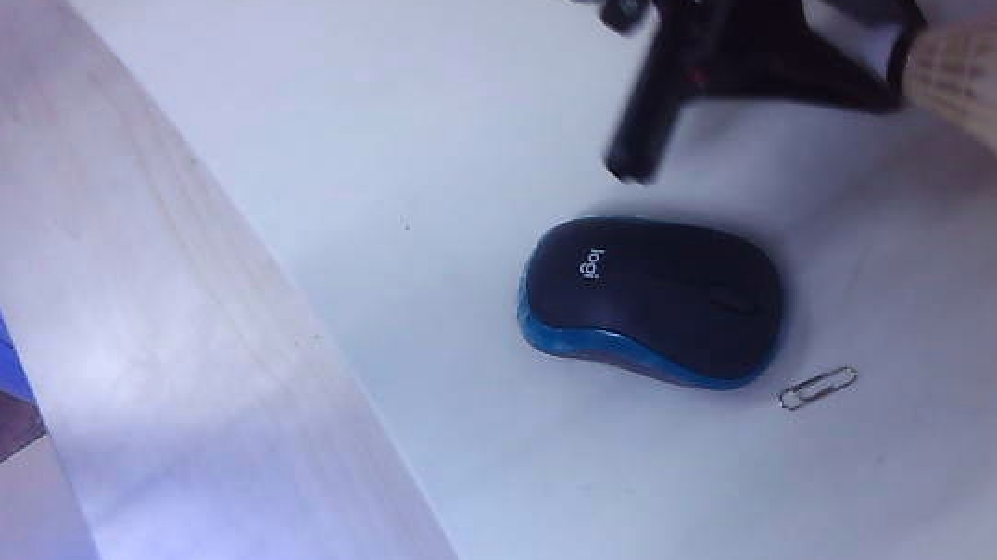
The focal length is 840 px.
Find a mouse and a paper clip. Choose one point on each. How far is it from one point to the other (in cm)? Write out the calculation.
Mouse: pixel (658, 299), depth ≈ 28.8 cm
Paper clip: pixel (840, 379), depth ≈ 30.3 cm
Difference across the image ≈ 7.2 cm
Depth difference = 30.3 - 28.8 = 1.5 cm
Distance = √(difference across the image² + depth difference²) = √(7.2² + 1.5²) = 7.4 cm
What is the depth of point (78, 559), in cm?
122.4
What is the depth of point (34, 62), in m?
0.498
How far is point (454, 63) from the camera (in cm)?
37.9
